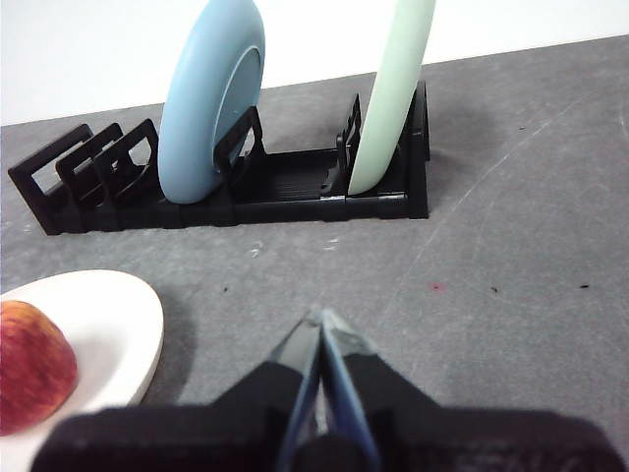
Which lies at a shorter distance from the camera: the spot at pixel (151, 391) or the spot at pixel (205, 313)? Answer in a sentence.
Of the spot at pixel (151, 391) and the spot at pixel (205, 313), nearest the camera position is the spot at pixel (151, 391).

Which lies at a shorter distance from the camera: the spot at pixel (547, 108) or the spot at pixel (144, 325)? Answer in a sentence.
Of the spot at pixel (547, 108) and the spot at pixel (144, 325), nearest the camera position is the spot at pixel (144, 325).

Which lies at a shorter distance from the camera: the spot at pixel (53, 150) or the spot at pixel (432, 371)? Answer in a sentence.
Of the spot at pixel (53, 150) and the spot at pixel (432, 371), nearest the camera position is the spot at pixel (432, 371).

How far from the camera would you say the spot at pixel (544, 373) is? Answer in a sentence.
The distance from the camera to the spot at pixel (544, 373) comes out to 9 inches.

So how far is the spot at pixel (205, 313) from the spot at pixel (547, 108)? Answer in a sentence.
Between the spot at pixel (205, 313) and the spot at pixel (547, 108), the distance is 17 inches.

